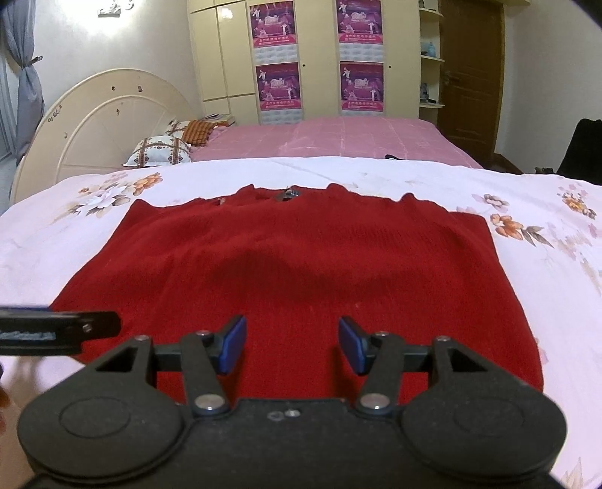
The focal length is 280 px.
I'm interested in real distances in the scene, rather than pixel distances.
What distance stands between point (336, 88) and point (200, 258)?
94.29 inches

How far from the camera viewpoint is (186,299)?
21.7 cm

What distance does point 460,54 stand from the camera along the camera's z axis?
190.3 cm

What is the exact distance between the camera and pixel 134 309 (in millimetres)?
216

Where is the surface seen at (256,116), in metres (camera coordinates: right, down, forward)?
(-0.336, -1.269, 2.351)

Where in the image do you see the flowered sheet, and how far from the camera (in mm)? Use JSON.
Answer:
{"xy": [527, 233], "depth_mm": 268}

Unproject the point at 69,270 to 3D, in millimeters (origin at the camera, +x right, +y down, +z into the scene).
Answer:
(-298, 22, 284)

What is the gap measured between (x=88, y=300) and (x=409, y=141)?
1.453 m

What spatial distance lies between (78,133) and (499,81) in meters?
3.636

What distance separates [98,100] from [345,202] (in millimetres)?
1562

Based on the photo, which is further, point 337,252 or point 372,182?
point 372,182

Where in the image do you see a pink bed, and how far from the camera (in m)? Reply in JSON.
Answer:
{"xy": [339, 139], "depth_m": 1.290}

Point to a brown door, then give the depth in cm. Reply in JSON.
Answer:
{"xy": [470, 75], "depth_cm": 201.7}

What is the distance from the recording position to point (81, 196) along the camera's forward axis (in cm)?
46.5

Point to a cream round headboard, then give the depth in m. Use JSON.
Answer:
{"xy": [105, 120], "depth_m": 1.175}

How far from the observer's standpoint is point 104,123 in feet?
3.824

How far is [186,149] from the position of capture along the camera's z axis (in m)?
1.406

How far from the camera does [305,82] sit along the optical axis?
210.3 cm

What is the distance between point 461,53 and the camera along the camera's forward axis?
1.891 m

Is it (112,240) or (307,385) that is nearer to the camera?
(307,385)
